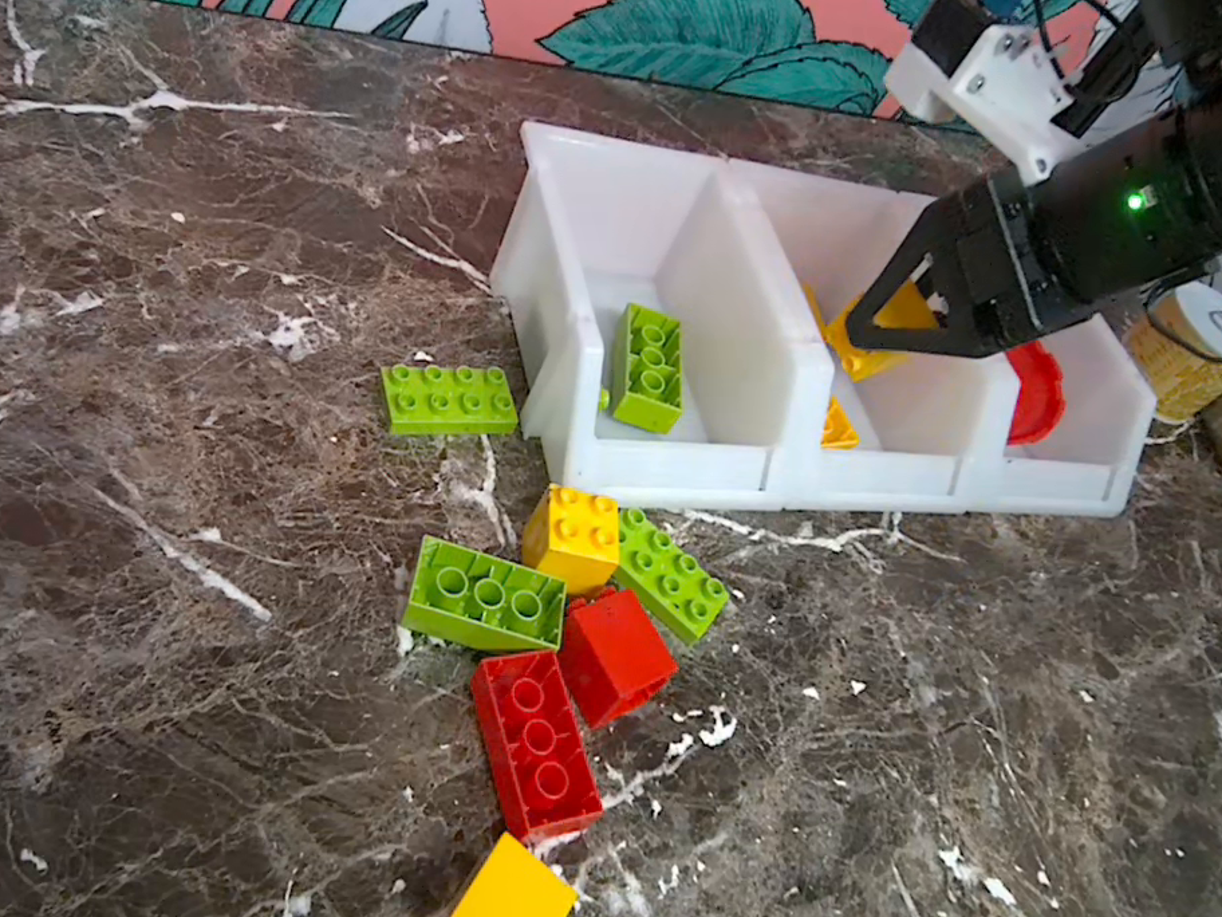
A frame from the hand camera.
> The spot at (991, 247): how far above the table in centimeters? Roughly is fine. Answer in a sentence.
The spot at (991, 247) is 16 centimeters above the table.
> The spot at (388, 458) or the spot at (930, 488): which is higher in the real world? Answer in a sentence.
Of the spot at (388, 458) and the spot at (930, 488), the spot at (930, 488) is higher.
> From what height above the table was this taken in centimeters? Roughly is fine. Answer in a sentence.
The lens's height over the table is 33 centimeters.
